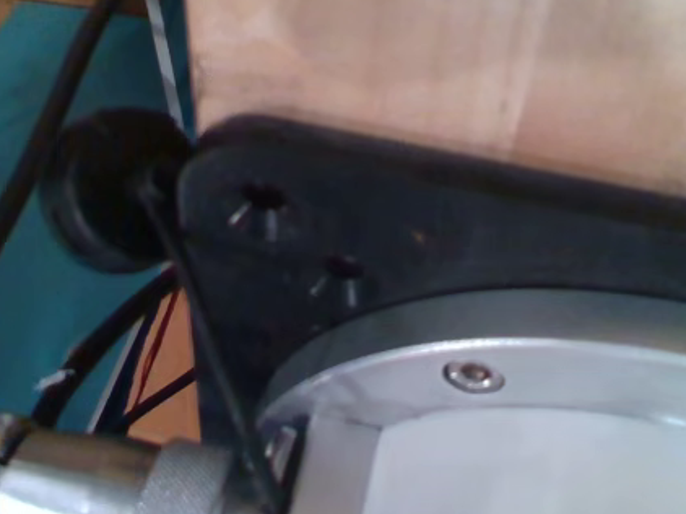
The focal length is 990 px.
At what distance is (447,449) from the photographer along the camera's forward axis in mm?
139

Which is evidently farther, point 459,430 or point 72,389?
point 72,389

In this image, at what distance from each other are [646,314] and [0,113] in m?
1.128

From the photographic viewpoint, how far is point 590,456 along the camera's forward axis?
0.132 metres

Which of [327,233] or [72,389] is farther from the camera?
[72,389]

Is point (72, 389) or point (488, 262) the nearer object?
point (488, 262)

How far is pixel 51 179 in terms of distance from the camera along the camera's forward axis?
14.2 centimetres

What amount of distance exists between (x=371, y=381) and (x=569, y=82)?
54mm

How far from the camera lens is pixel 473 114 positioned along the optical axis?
0.401 feet

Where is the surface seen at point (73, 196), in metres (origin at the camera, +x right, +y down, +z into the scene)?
(-0.038, -0.009, 0.140)

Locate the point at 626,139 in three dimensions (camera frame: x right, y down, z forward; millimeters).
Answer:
(34, -14, 120)

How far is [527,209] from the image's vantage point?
12.5 cm

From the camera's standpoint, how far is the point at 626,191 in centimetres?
12.5

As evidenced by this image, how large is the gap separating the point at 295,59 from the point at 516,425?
58 mm

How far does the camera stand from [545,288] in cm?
13.2

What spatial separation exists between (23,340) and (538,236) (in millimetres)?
879

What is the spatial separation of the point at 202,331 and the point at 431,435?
3.6 centimetres

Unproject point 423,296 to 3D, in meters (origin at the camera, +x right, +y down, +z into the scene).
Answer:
(0.011, 0.006, 0.138)

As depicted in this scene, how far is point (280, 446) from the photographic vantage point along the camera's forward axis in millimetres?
151

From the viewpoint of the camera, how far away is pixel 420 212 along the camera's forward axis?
0.426 feet

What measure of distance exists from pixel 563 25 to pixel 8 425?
10.5 centimetres
